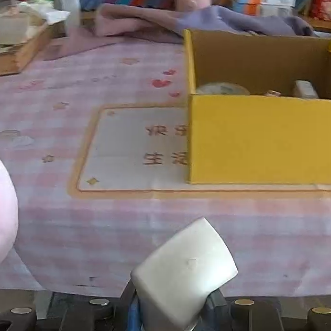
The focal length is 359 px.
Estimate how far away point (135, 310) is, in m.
0.11
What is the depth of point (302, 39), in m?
0.48
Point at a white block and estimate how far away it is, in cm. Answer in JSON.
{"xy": [186, 281], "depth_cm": 11.8}
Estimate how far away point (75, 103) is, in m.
0.56
